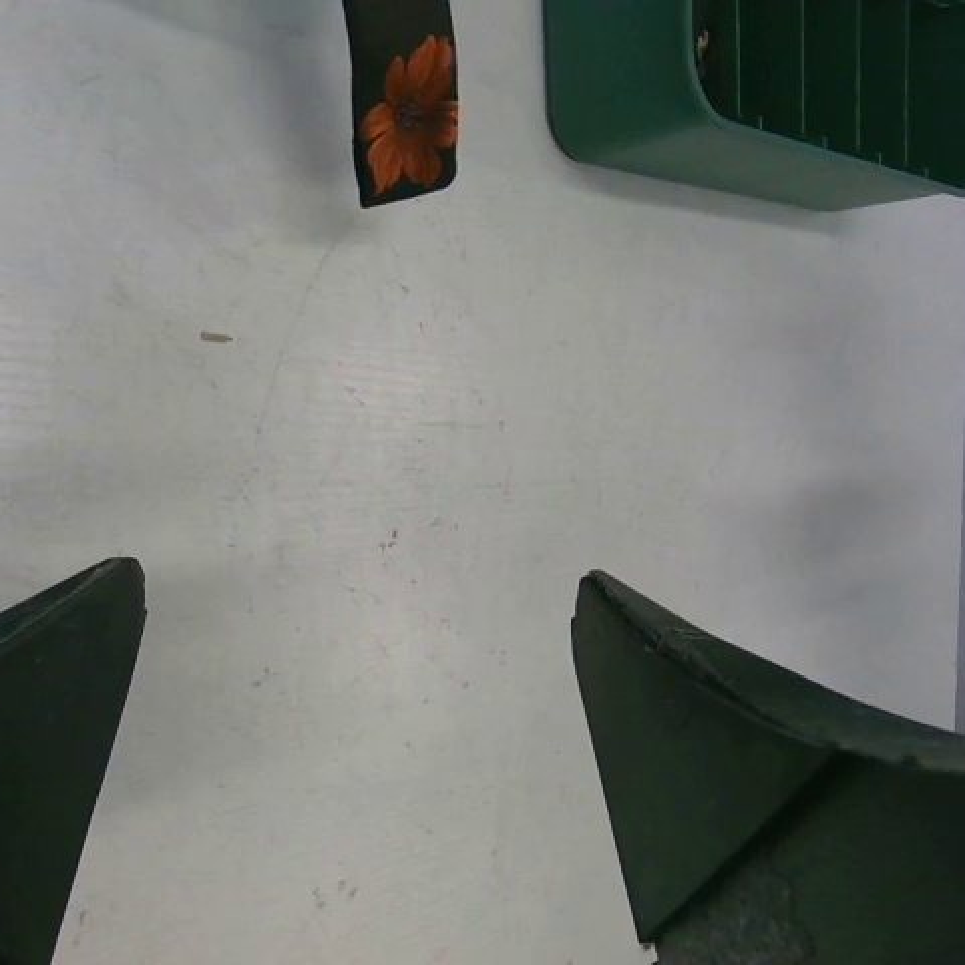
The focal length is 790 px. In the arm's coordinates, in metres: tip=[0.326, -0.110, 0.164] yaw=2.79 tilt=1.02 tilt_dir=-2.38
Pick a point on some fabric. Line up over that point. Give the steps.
Fabric: at (401, 39)
Spot straight below the gripper: (118, 535)
Offset right in the image ≈ 0.054 m
Offset up in the image ≈ 0.149 m
Image right, in the arm's axes = (cos(yaw), sin(yaw)) = (cos(2.79), sin(2.79)) = (-0.939, 0.344)
Image up, in the arm's axes = (-sin(yaw), cos(yaw)) = (-0.344, -0.939)
Move = offset right * image right + offset up * image up = 0.054 * (-0.939, 0.344) + 0.149 * (-0.344, -0.939) = (-0.102, -0.121) m
New position = tip + move = (0.326, -0.110) + (-0.102, -0.121) = (0.224, -0.231) m
Length of the move = sqrt((-0.102)^2 + (-0.121)^2) = 0.158 m
Lined up to begin with (within 0.02 m)? 0.158 >= 0.02, so no
